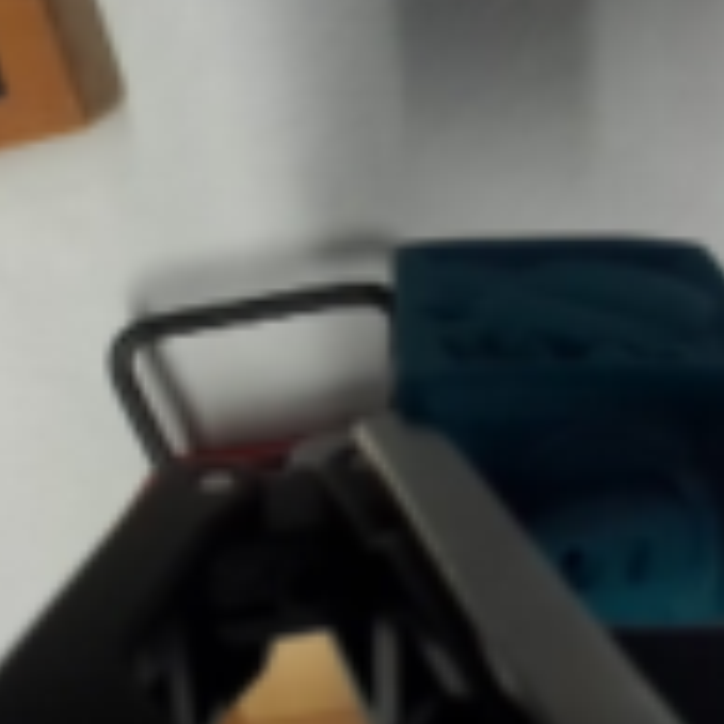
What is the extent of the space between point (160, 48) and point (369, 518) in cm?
22.4

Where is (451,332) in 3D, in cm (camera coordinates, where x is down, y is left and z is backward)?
(-0.4, -1.2, -12.6)

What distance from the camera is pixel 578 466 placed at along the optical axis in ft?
0.389

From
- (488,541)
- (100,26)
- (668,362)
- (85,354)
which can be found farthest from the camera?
(85,354)

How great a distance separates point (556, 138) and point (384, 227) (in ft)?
0.211

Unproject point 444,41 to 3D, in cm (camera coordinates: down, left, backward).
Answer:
(-10.2, -2.6, -27.8)

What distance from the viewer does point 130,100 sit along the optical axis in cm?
29.2

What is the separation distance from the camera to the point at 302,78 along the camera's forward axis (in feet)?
0.936

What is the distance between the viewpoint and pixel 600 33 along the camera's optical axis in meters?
0.274

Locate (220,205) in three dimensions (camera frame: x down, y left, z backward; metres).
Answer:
(-0.054, 0.048, -0.305)

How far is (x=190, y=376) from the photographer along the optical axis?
0.334m

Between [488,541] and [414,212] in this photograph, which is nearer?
[488,541]

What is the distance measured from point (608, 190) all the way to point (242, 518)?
8.75 inches

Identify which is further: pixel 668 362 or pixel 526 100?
pixel 526 100

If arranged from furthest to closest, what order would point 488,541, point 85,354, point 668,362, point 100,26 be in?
point 85,354, point 100,26, point 668,362, point 488,541

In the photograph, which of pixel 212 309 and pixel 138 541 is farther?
pixel 212 309

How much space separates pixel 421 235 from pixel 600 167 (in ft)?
0.208

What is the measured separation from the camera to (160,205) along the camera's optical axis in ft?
1.005

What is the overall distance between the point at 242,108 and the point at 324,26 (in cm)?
3.8

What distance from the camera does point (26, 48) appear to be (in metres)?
0.251

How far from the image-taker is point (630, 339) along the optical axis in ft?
0.399

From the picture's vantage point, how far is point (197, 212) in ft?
1.006

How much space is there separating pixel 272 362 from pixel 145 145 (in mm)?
89
